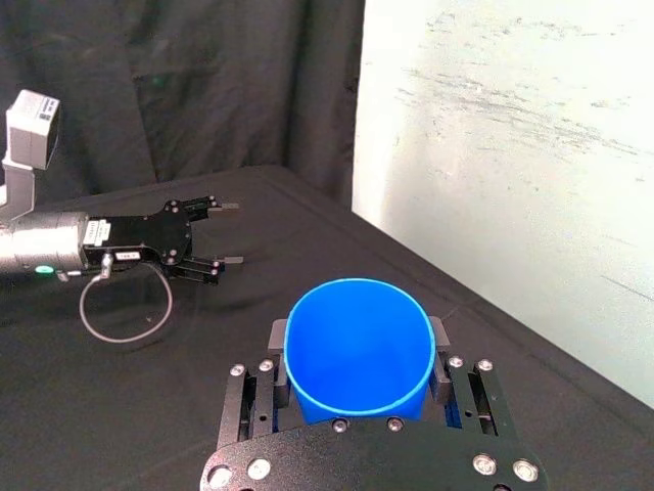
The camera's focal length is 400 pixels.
<question>Give me the depth of point x=252, y=171.
A. 864 millimeters
B. 291 millimeters
C. 1491 millimeters
D. 501 millimeters</question>
<answer>A. 864 millimeters</answer>
<question>At what distance from the camera does point x=168, y=162 appear?
A. 1587 millimeters
B. 796 millimeters
C. 3164 millimeters</question>
<answer>B. 796 millimeters</answer>
<question>Between point x=345, y=165 and point x=281, y=23, what's the distance?
A. 333 millimeters
B. 209 millimeters</question>
<answer>A. 333 millimeters</answer>
<question>Which is farther away in this picture, point x=259, y=259 or point x=444, y=117?
A. point x=259, y=259
B. point x=444, y=117</question>
<answer>B. point x=444, y=117</answer>
<question>please estimate depth for point x=32, y=227
A. 114 millimeters
B. 360 millimeters
C. 202 millimeters
D. 639 millimeters</question>
<answer>B. 360 millimeters</answer>
